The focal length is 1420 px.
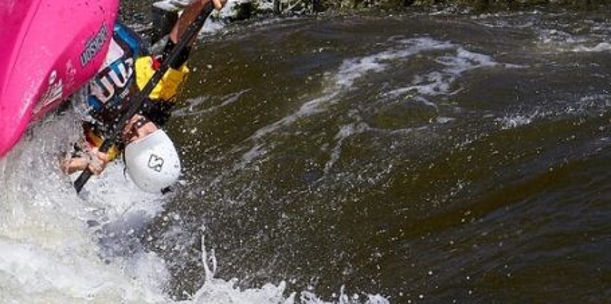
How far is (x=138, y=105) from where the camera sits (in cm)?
525

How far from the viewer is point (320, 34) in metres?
6.98

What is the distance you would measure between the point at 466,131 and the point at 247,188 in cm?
88

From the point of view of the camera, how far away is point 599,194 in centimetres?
486

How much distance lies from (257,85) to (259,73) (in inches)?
5.2

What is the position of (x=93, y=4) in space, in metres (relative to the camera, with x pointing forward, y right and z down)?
(5.20, -0.78, -0.54)

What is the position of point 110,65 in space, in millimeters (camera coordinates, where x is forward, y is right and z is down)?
(5330, -733, -327)

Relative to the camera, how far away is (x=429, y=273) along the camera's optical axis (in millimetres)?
4482

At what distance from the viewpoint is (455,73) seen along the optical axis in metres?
6.27

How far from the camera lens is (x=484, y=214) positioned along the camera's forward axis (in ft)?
15.8

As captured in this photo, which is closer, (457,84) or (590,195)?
(590,195)

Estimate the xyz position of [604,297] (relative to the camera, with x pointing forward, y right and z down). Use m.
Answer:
(4.20, 0.86, 0.42)

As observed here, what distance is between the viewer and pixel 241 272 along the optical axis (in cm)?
466

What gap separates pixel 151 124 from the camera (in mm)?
5307

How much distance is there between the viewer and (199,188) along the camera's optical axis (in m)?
5.38

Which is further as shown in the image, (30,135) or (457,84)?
(457,84)

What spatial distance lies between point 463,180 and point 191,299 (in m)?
1.19

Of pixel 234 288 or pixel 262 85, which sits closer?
pixel 234 288

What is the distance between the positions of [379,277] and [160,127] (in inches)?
54.2

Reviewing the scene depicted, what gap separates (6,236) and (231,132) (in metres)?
1.33

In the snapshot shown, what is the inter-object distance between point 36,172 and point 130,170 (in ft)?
1.13
